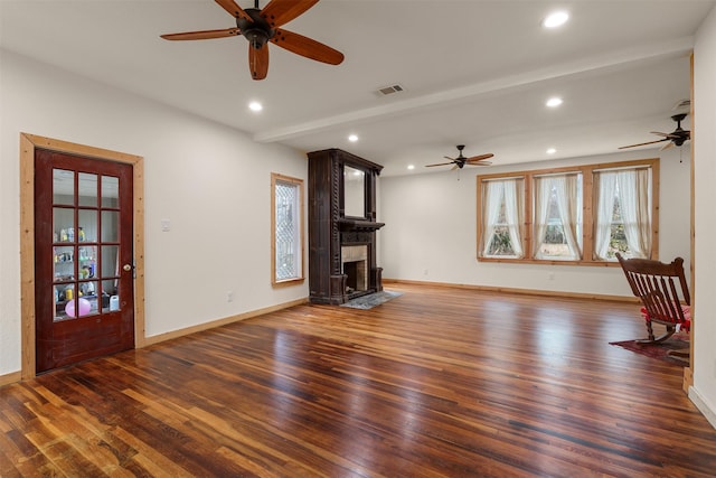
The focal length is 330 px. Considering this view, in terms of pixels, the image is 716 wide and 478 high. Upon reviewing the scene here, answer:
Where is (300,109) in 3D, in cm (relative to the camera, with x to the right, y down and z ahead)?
(-70, -158, 402)

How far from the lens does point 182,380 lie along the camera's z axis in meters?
2.75

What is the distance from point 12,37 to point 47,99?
51cm

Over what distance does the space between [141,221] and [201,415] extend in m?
2.36

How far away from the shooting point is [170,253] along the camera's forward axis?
12.8ft

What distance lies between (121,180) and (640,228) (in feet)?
25.8

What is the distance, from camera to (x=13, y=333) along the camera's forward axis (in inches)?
108

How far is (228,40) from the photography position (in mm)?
2631

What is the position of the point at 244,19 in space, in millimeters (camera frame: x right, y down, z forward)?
(-672, -1298, 1963)

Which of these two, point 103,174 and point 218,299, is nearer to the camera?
point 103,174

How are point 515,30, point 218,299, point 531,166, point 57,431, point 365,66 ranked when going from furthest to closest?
point 531,166 > point 218,299 > point 365,66 > point 515,30 > point 57,431

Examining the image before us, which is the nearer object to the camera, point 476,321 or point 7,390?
point 7,390

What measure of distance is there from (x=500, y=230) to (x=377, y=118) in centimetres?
438

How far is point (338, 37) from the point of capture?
2.59m

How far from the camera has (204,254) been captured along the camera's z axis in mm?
4281

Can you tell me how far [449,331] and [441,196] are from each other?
4.32 metres

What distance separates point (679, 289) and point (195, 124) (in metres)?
7.99

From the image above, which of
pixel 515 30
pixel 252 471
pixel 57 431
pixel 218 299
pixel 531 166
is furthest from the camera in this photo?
pixel 531 166

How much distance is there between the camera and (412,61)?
2.93 meters

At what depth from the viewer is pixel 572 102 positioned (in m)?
3.76

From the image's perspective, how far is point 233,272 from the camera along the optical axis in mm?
4672

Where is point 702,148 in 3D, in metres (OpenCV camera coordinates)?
(2.36, -0.62, 2.27)

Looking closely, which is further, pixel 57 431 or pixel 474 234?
pixel 474 234
